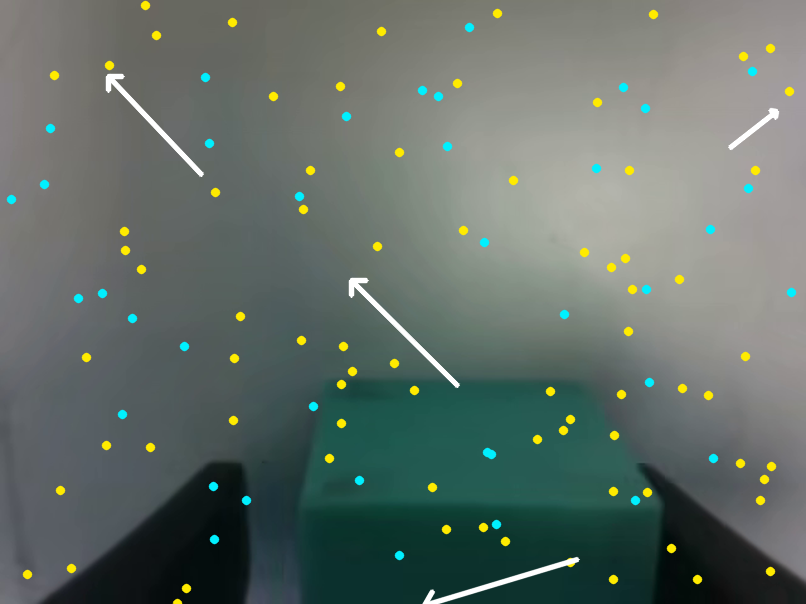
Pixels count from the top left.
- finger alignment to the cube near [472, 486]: right by 4 millimeters / up by 9 millimeters
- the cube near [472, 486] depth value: 90 millimeters
